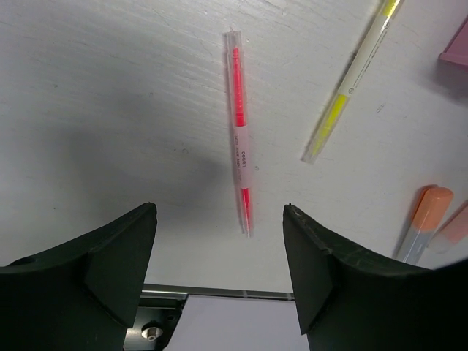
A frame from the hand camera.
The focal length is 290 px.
Question: How far sideways must you move the gripper to be aligned with the thin pink pen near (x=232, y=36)?
Answer: right: 7 mm

Question: How much more must the gripper move forward for its fingers to be level with the thin pink pen?
Options: 143 mm | 42 mm | 262 mm | 78 mm
Answer: 78 mm

